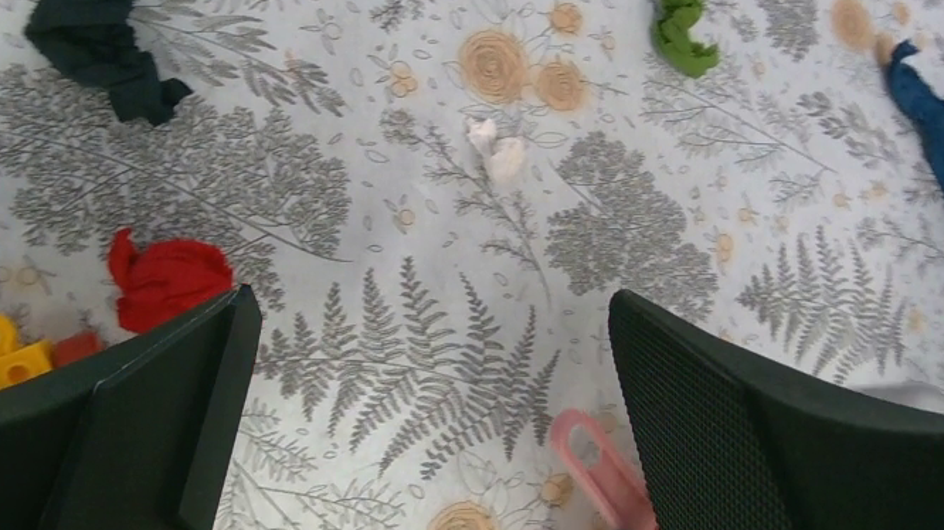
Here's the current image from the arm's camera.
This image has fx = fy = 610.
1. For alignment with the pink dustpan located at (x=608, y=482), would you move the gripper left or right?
right
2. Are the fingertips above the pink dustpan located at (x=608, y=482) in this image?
yes
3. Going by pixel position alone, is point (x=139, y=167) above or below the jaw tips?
above
